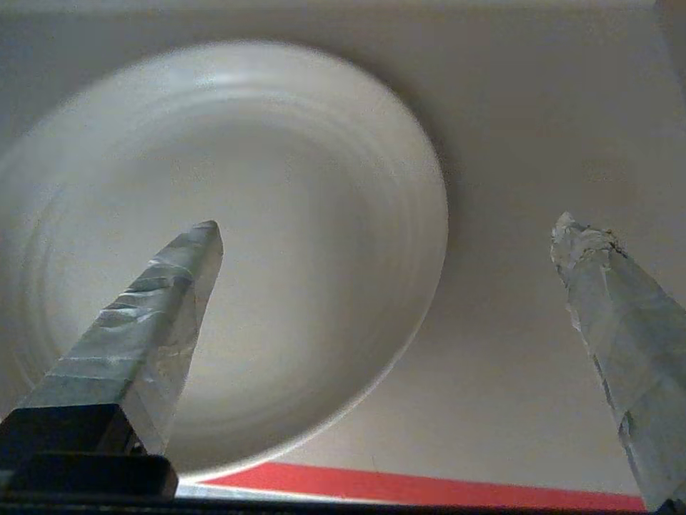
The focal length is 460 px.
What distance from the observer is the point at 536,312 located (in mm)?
185

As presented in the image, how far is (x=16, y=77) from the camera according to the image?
0.286 m

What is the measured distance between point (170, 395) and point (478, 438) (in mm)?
118

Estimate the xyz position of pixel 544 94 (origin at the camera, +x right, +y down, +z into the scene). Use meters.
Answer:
(0.105, -0.084, 0.236)

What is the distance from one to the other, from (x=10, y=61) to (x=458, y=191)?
0.290 m

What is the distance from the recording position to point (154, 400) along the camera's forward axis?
0.085m

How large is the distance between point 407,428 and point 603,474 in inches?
2.70

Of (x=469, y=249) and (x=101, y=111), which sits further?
(x=101, y=111)

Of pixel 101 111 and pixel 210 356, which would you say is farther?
pixel 101 111

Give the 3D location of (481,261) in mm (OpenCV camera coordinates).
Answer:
(60, 2, 198)

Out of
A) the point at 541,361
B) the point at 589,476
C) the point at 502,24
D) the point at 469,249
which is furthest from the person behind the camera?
the point at 502,24

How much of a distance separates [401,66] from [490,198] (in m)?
0.096

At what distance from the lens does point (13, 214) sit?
0.696 feet

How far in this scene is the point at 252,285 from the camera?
0.203 metres

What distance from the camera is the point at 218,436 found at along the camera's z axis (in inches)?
6.64

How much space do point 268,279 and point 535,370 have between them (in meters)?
0.115

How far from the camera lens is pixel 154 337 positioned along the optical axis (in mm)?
88

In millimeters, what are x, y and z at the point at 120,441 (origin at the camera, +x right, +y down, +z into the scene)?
(-35, 29, 73)

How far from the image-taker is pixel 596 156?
0.215m

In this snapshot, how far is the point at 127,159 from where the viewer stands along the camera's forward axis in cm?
23.6

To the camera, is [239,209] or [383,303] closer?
[383,303]

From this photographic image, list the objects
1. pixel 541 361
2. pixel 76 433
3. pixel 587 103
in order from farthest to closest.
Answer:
pixel 587 103 > pixel 541 361 > pixel 76 433
